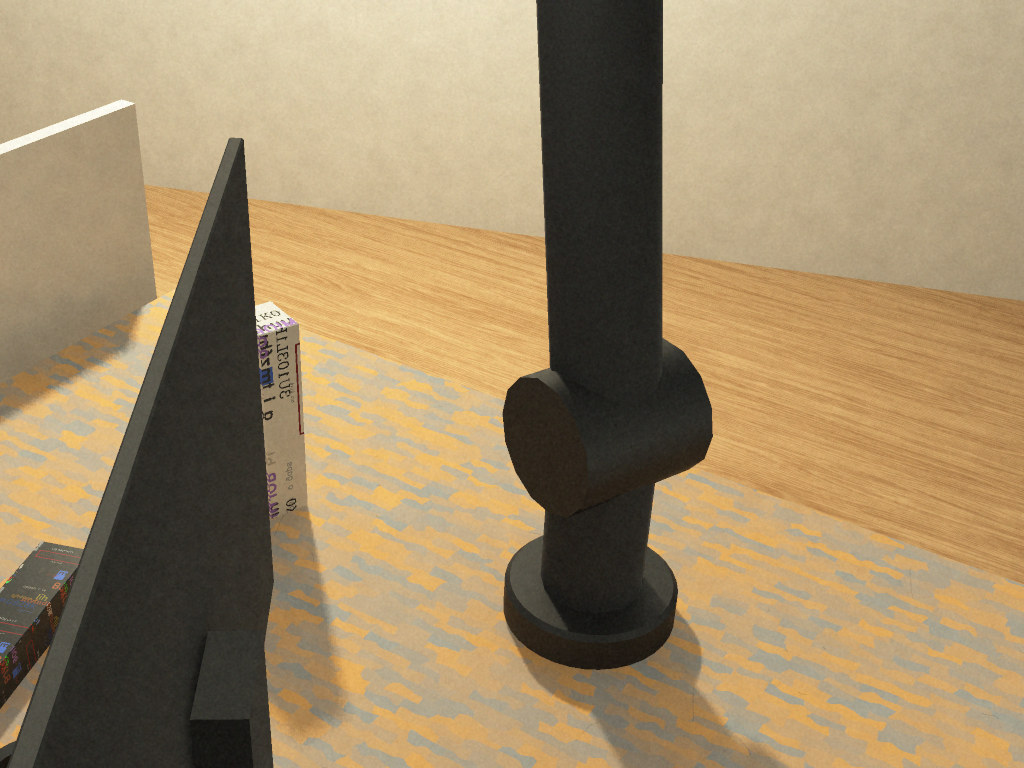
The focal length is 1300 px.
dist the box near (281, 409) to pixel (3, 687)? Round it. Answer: About 30 cm.
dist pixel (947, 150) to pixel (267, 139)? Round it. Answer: About 166 cm.
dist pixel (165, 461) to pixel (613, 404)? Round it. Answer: About 44 cm.
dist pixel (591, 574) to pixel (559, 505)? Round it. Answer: About 8 cm.
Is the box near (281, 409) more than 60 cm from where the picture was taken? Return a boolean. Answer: True
